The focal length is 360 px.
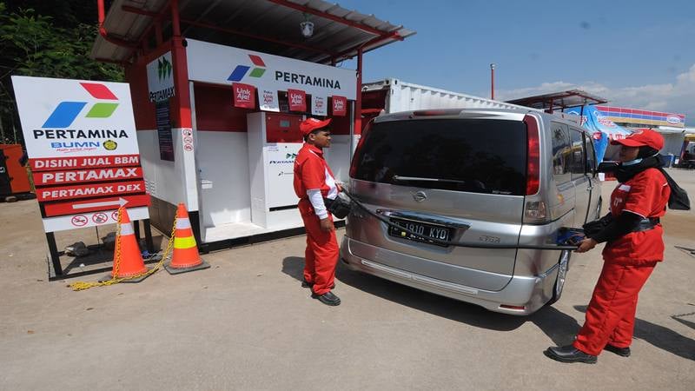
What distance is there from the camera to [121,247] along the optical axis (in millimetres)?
4359

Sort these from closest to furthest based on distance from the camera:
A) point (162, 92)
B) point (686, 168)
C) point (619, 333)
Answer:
point (619, 333) → point (162, 92) → point (686, 168)

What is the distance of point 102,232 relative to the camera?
6430 millimetres

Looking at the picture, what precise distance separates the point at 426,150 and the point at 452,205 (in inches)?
22.2

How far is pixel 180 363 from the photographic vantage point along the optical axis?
2701 millimetres

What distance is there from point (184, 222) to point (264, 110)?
2139 millimetres

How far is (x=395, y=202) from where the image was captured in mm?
3477

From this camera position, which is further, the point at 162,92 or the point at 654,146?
the point at 162,92

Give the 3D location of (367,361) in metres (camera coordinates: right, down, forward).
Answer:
(0.15, 1.27, 2.79)

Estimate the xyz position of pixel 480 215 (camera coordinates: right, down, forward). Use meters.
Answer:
(1.11, 0.17, 3.00)

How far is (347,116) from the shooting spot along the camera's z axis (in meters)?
7.29

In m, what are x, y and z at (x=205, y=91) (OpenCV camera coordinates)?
(-2.37, -1.73, 6.04)

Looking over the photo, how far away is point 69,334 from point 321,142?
110 inches

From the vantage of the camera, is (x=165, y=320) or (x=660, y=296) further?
(x=660, y=296)

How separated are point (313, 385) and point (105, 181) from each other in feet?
12.1

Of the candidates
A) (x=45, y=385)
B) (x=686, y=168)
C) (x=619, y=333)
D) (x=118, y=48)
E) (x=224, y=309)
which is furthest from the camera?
(x=686, y=168)

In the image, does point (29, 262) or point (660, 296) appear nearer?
point (660, 296)

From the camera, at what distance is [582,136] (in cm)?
461

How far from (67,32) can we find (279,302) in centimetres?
1398

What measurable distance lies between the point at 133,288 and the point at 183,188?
1.60 meters

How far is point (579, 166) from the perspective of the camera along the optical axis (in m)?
4.20

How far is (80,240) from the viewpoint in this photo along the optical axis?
599 centimetres

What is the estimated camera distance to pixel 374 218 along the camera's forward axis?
360 centimetres
